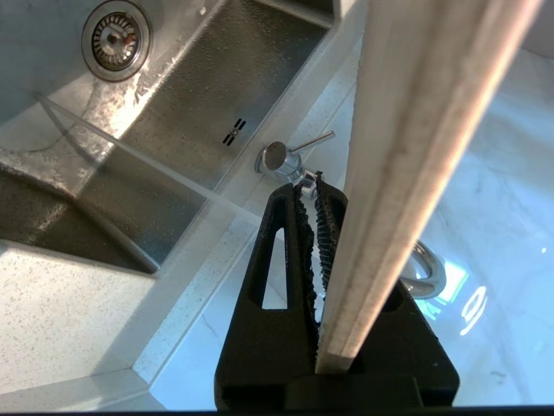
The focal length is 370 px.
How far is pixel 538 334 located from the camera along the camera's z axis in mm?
472

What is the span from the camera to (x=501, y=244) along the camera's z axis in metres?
0.522

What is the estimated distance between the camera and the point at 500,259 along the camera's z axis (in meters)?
0.516

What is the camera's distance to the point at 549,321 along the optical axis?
474mm

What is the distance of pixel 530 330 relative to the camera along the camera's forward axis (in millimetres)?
476

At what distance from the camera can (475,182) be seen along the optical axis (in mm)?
558

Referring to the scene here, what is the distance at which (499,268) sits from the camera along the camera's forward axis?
512 millimetres

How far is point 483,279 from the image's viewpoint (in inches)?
20.21
